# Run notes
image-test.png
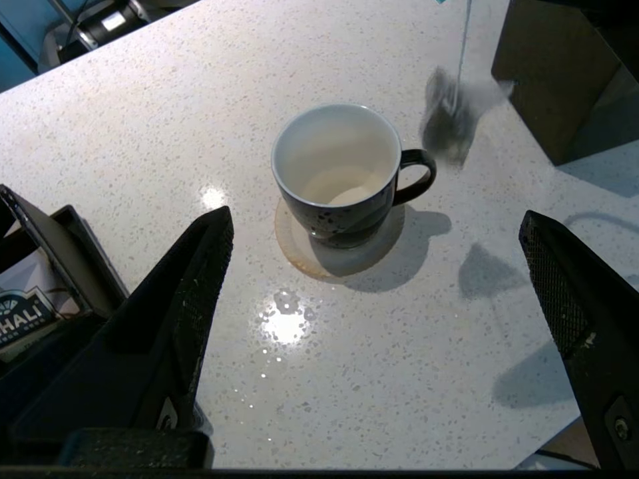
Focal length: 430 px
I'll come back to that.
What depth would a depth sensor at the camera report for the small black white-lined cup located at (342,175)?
33.9 cm

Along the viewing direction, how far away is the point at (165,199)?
42.6 cm

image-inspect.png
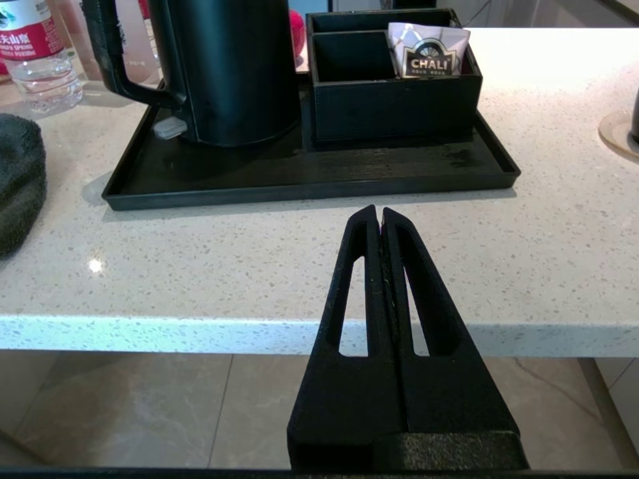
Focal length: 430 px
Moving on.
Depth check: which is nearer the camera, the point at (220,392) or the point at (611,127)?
The point at (611,127)

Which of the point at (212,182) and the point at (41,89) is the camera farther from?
The point at (41,89)

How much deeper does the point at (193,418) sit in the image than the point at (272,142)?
67.7 cm

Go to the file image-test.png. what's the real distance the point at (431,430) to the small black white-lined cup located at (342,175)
20.2 cm

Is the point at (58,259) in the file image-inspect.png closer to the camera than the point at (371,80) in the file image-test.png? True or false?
True

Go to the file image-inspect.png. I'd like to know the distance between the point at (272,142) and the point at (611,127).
36.6 cm

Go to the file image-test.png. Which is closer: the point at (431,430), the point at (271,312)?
The point at (431,430)

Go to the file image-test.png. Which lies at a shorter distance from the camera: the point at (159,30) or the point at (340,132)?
The point at (340,132)

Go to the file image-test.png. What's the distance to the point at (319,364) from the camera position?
34.1 cm

